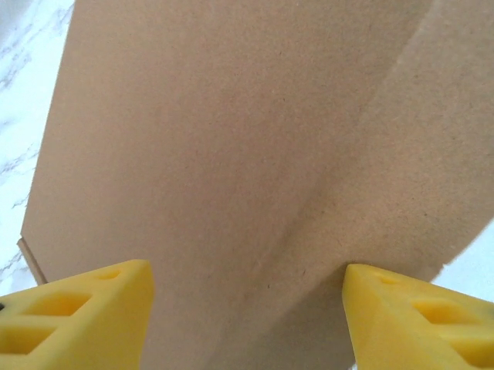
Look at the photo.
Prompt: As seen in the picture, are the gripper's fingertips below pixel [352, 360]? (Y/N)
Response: N.

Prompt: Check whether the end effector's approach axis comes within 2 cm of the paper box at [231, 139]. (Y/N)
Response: N.

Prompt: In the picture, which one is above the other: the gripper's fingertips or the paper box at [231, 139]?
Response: The paper box at [231, 139].

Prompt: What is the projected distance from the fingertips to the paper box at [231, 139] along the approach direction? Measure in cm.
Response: 3.0 cm.

